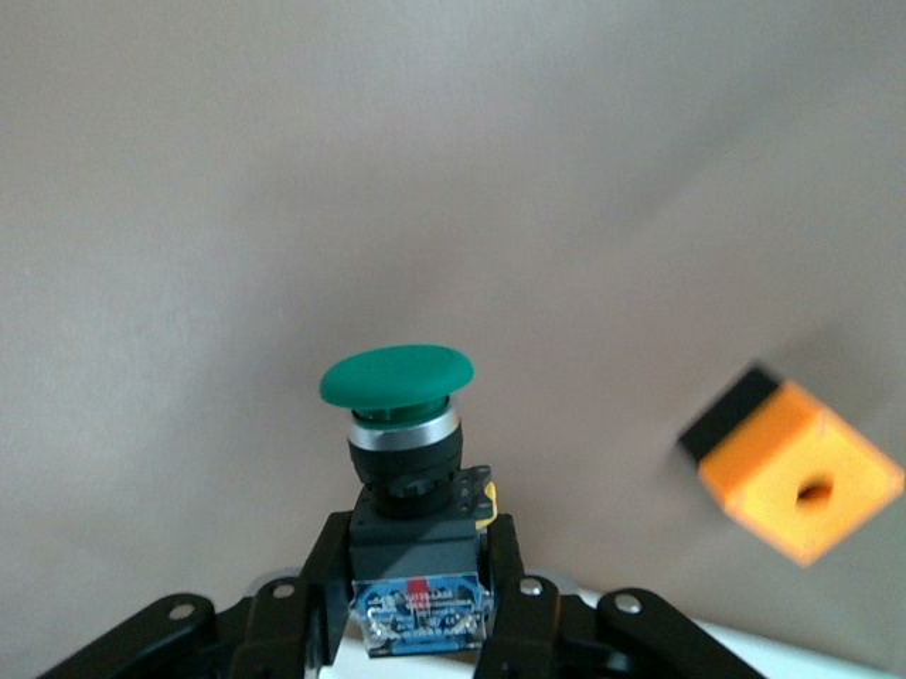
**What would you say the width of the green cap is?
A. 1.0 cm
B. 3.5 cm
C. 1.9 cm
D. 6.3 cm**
B

